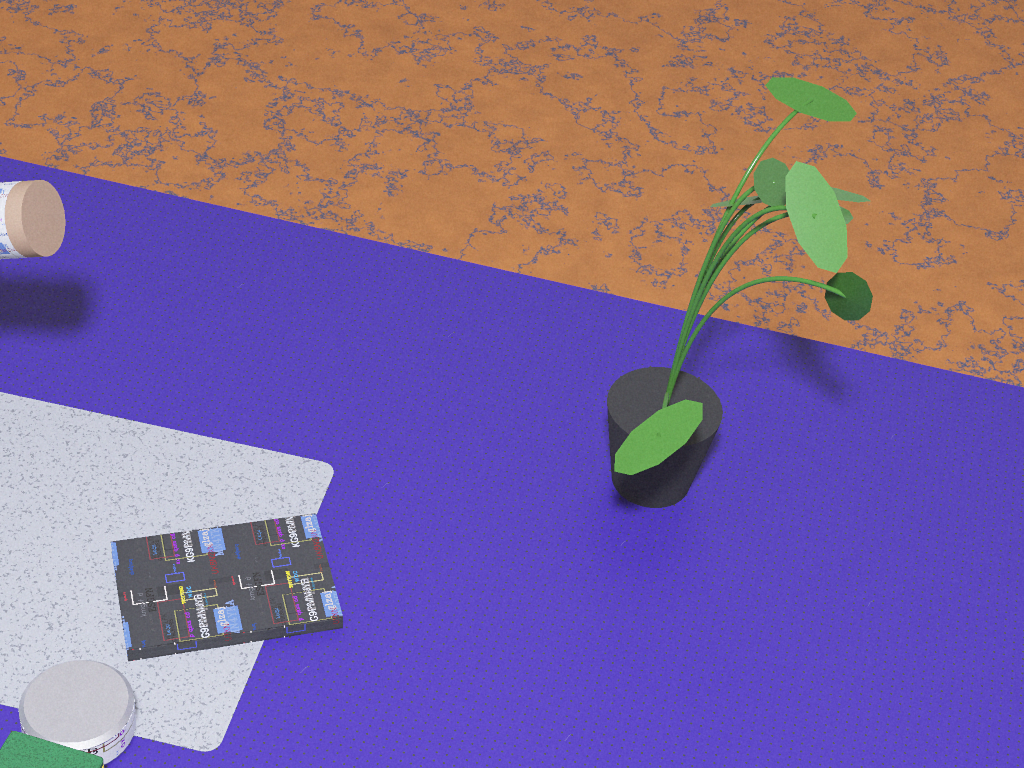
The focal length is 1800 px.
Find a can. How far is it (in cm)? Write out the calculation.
Pixel: (80, 708)
Edge pixels: (28, 684), (135, 726)
Span in the image = √((135 − 28)² + (726 − 684)²) = 115 px
Actual span ≈ 8.8 cm
Distance from the camera = focal length × actual span / span in the image = 1800 × 8.8 / 115 = 137.7 cm
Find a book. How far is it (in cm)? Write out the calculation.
Pixel: (224, 586)
Edge pixels: (119, 601), (329, 570)
Span in the image = √((329 − 119)² + (601 − 570)²) = 212 px
Actual span ≈ 17.3 cm
Distance from the camera = focal length × actual span / span in the image = 1800 × 17.3 / 212 = 146.9 cm
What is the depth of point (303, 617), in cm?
145.9
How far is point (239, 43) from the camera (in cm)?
364.4
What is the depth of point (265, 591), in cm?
147.6
